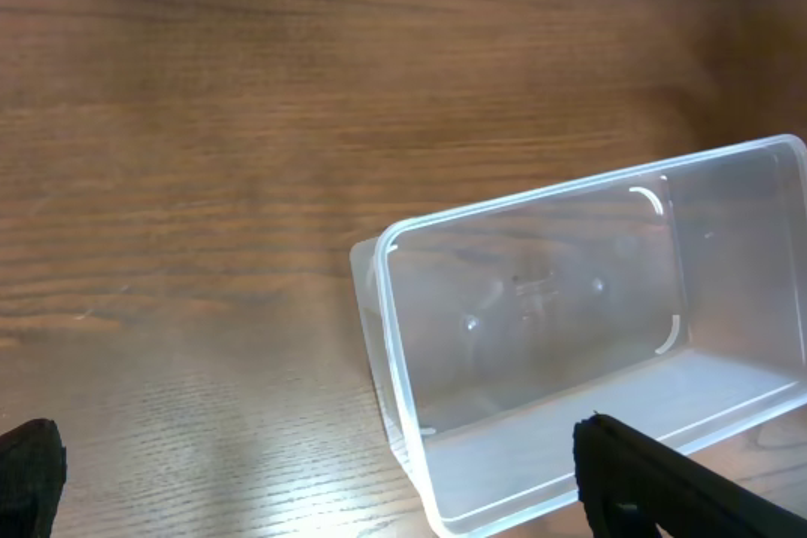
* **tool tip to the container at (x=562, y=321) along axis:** 0.269 m.
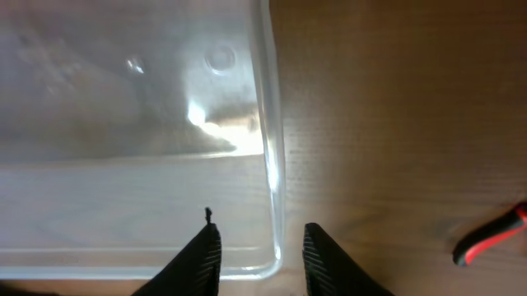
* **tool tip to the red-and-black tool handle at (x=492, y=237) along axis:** 0.116 m.
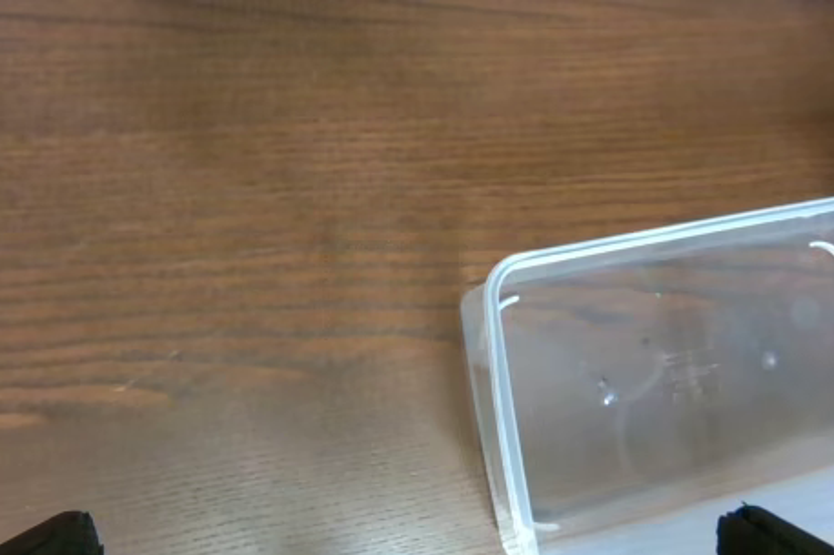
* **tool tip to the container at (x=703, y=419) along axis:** 0.263 m.
